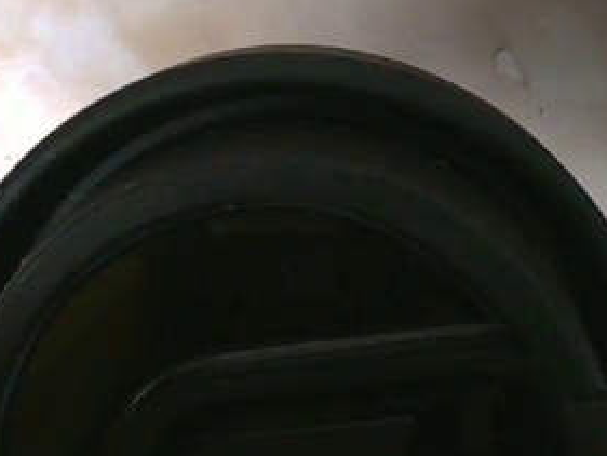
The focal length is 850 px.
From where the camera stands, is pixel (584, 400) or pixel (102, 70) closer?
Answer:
pixel (584, 400)
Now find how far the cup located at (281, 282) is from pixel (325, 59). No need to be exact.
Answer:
1 inch
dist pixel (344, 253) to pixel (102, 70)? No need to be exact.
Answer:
5 inches
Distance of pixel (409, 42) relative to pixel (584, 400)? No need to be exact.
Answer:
5 inches
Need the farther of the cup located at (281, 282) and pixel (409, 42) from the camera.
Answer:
pixel (409, 42)
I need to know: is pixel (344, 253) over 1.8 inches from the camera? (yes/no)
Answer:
yes
